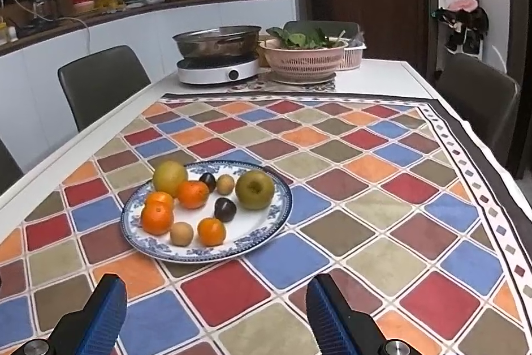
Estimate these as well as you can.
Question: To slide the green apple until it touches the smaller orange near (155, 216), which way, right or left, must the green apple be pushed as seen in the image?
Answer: left

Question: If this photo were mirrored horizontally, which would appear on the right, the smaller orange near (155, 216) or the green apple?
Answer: the smaller orange

